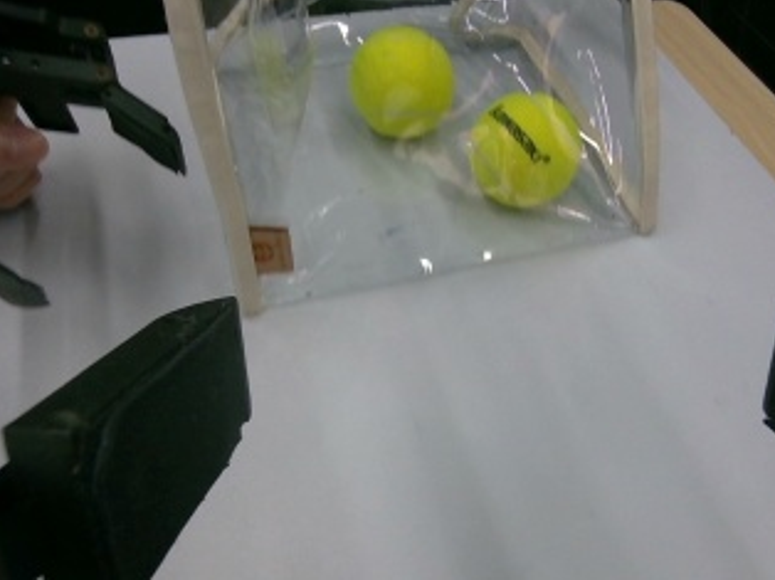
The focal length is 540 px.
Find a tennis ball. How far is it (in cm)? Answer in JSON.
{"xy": [401, 72], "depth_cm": 33.3}
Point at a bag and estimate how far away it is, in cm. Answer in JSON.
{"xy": [428, 119], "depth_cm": 35.1}
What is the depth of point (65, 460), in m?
0.052
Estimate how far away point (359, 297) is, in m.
0.296
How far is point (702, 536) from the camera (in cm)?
24.6
